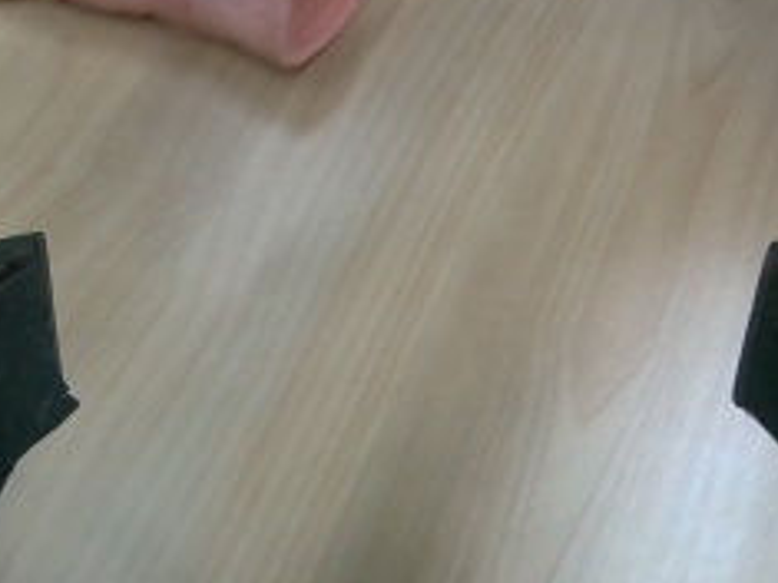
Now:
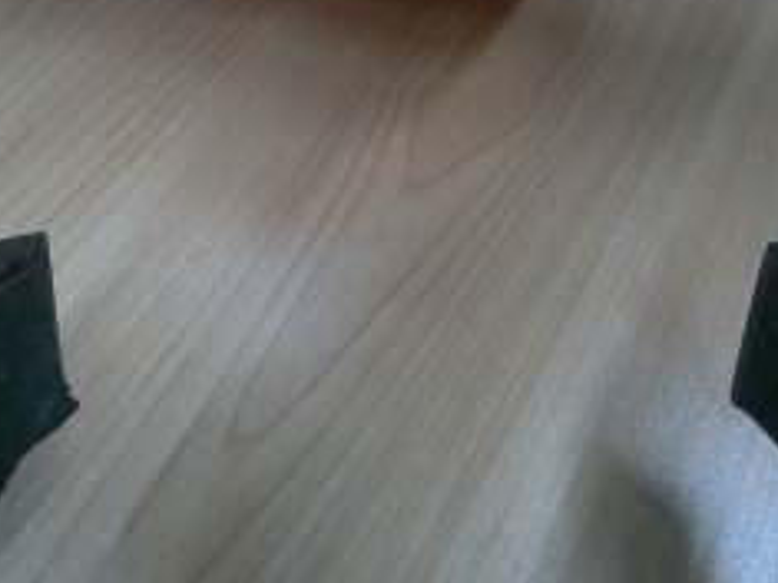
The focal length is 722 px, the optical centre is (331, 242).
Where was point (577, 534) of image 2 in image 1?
out of view
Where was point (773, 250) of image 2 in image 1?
on the gripper
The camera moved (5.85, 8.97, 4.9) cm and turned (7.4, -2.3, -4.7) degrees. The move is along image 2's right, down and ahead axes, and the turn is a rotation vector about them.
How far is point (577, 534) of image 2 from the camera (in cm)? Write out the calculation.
Match in image 1: out of view, so can't triangulate
Depth ≈ 10.3 cm
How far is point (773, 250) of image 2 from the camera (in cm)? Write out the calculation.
Match in image 1: it moves with the camera, so can't triangulate
Depth ≈ 8.4 cm
